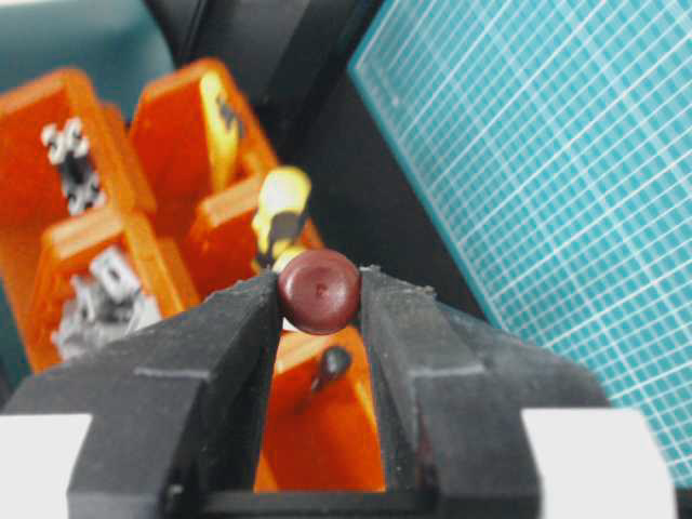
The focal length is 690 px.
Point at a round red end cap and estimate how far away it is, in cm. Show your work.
Position in the image: (318, 292)
Edge pixels: (319, 250), (319, 334)
Apparent size = 334 − 250 = 84 px
Actual size ≈ 1.9 cm
Distance = focal length × actual size / apparent size = 690 × 1.9 / 84 = 15.6 cm
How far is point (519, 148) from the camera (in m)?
0.471
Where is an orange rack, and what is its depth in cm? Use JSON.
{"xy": [185, 141], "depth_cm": 53.0}
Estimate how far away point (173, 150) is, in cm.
53.6
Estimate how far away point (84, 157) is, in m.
0.426
